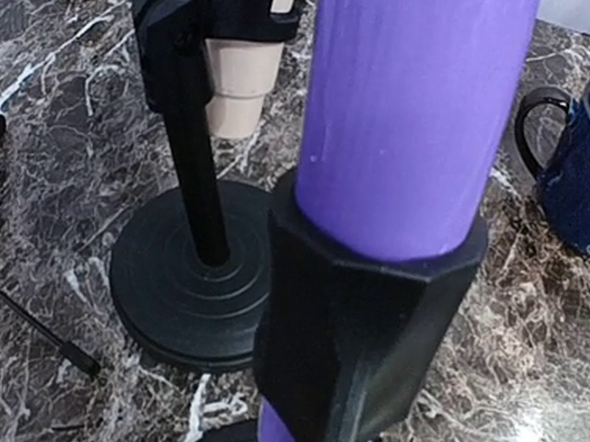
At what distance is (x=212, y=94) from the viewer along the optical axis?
7.00 inches

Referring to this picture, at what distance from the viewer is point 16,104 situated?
13.92 inches

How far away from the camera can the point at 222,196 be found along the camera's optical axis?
11.70 inches

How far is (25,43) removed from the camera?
0.395 metres

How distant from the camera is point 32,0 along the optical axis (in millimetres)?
435

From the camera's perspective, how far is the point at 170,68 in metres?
0.159

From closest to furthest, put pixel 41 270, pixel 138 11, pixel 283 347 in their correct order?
pixel 283 347 → pixel 138 11 → pixel 41 270

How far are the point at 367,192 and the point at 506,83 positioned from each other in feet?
0.086

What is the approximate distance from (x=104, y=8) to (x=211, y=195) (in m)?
0.299

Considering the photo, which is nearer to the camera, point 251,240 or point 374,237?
point 374,237

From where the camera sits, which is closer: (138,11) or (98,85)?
(138,11)

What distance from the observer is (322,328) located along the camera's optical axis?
8.6 cm

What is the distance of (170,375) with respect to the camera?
0.829 ft

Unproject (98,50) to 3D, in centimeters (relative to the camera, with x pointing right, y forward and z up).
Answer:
(-15.5, 39.2, 13.4)

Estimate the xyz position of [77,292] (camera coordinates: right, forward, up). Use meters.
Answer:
(-0.117, 0.273, -0.040)

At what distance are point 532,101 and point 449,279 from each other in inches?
9.50

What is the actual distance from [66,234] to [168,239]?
0.225ft

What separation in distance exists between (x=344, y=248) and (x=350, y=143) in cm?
1.7

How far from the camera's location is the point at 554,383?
10.30 inches

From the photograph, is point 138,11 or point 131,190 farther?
point 131,190

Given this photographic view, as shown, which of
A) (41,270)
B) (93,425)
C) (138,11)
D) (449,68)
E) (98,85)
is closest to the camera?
(449,68)

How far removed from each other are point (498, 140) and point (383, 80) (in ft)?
0.078

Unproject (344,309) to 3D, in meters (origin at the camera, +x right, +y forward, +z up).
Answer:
(0.008, 0.083, -0.014)
